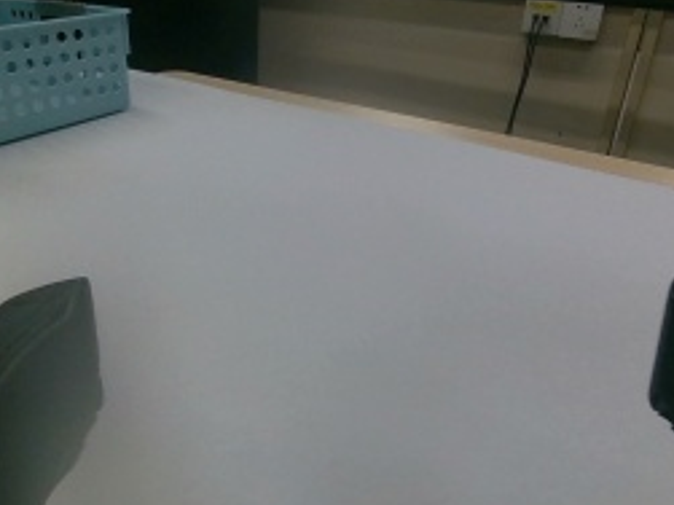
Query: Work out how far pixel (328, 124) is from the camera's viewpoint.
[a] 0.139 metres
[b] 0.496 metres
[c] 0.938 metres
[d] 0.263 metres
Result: b
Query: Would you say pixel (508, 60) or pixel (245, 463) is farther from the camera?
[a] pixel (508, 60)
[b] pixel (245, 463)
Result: a
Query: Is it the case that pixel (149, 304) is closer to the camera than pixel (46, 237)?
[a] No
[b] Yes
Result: b
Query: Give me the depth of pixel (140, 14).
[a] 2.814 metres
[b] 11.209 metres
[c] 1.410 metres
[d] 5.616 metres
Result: c
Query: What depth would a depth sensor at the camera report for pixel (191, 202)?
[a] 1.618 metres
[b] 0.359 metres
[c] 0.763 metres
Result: b
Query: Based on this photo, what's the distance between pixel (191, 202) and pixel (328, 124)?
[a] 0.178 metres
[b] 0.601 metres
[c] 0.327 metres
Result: a
